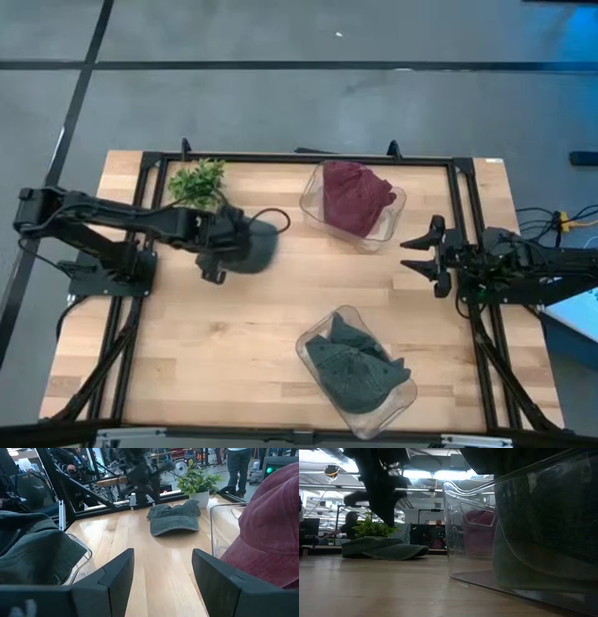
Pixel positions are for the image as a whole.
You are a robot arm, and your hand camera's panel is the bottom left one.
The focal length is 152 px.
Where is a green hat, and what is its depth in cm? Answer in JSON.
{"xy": [175, 517], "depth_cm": 48.2}
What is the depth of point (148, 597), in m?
0.29
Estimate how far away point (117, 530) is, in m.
0.58
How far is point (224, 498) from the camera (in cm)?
66.9
